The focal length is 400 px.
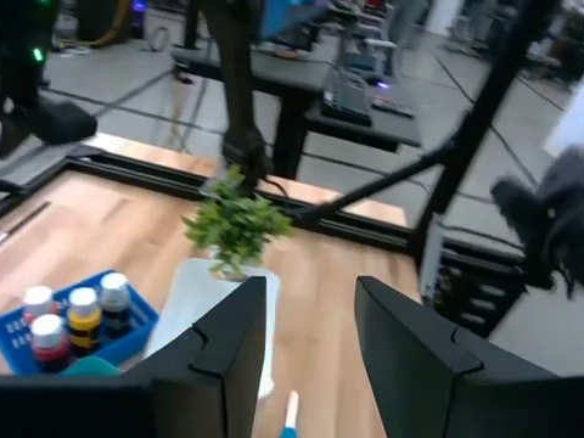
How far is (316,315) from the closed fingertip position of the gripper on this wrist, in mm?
522

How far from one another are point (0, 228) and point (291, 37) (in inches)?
41.08

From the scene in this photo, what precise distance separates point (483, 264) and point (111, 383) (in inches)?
34.01

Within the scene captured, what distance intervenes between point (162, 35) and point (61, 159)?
4.917 m

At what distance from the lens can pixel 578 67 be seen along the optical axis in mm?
5263

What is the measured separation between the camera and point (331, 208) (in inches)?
30.23

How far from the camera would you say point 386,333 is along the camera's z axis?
0.085 metres

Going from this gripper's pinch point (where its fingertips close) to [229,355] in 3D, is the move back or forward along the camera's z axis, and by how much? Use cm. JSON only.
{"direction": "back", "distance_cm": 4.7}

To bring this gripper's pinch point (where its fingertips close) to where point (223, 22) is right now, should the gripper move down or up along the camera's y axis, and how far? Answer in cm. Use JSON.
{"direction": "up", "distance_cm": 29.4}

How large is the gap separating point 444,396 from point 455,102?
5.029 metres

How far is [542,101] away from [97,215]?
626.7cm

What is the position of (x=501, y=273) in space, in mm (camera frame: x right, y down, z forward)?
(414, 107, 788)

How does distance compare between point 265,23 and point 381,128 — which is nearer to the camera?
point 265,23

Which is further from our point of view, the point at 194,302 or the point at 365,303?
the point at 194,302

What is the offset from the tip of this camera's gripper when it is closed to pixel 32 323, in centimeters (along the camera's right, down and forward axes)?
(-26.9, 8.5, 27.5)

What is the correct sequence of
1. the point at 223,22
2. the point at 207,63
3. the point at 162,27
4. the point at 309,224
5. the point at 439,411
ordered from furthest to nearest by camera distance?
the point at 162,27 > the point at 207,63 > the point at 309,224 > the point at 223,22 > the point at 439,411

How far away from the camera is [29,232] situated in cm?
62.6

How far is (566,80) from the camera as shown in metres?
5.402

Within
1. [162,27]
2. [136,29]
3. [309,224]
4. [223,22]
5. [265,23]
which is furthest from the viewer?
[162,27]

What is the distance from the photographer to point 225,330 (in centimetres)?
7.2

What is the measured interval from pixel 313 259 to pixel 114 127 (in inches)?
103.60

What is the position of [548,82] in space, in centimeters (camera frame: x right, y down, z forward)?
(360.4, -192.7, 564.3)

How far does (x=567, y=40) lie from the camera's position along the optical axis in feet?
17.025

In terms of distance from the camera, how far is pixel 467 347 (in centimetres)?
6.7

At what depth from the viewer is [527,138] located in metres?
4.502

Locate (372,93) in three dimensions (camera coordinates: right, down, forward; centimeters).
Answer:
(29.1, -45.5, 143.9)
